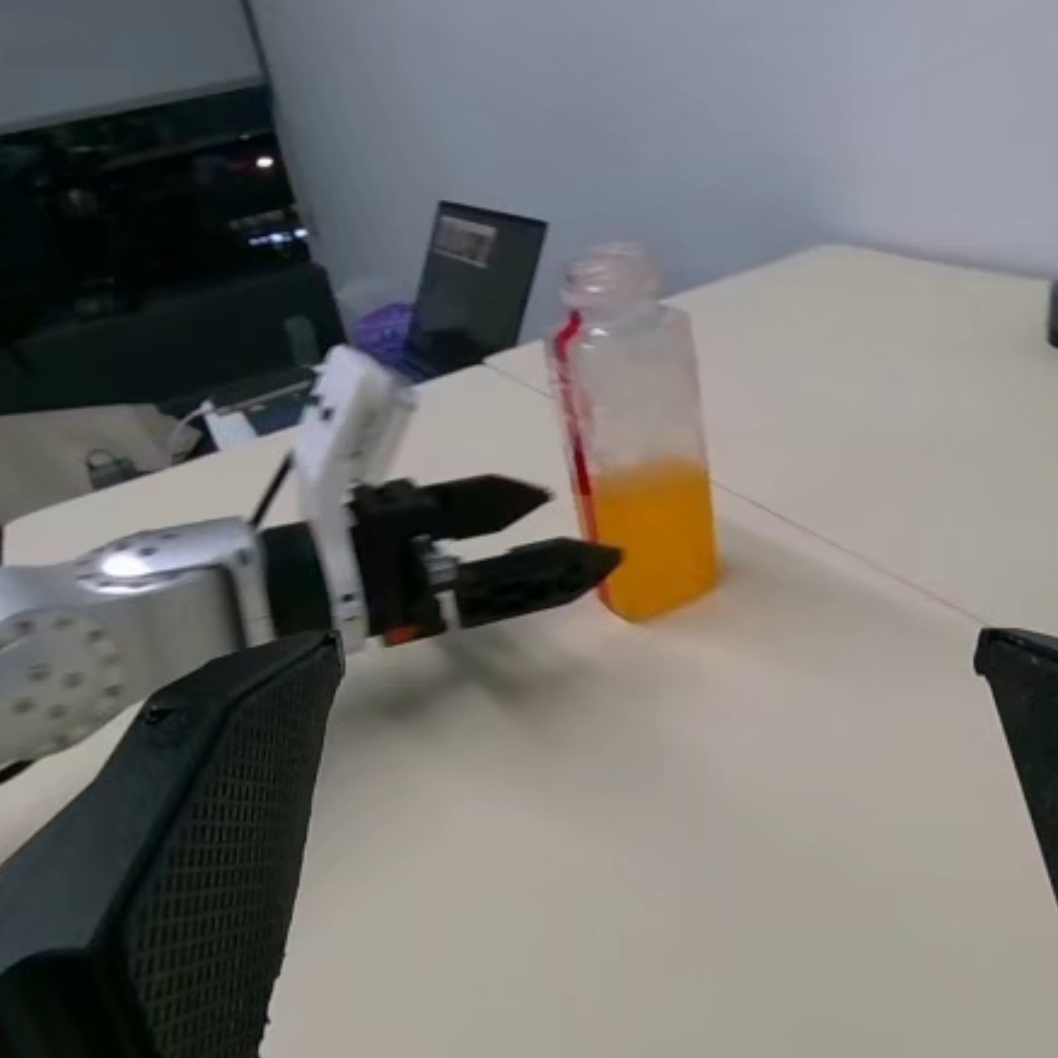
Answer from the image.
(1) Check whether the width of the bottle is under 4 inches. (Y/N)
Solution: Y
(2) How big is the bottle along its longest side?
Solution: 6.2 inches
